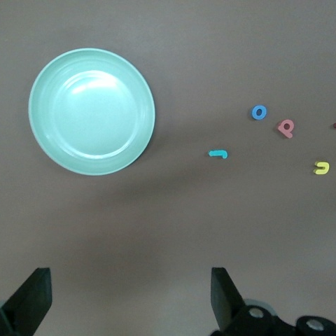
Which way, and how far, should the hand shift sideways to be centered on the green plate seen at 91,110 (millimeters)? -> From here, 84 millimeters to the left.
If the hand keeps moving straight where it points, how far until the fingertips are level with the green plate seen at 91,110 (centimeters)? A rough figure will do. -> Something like 29 centimeters.
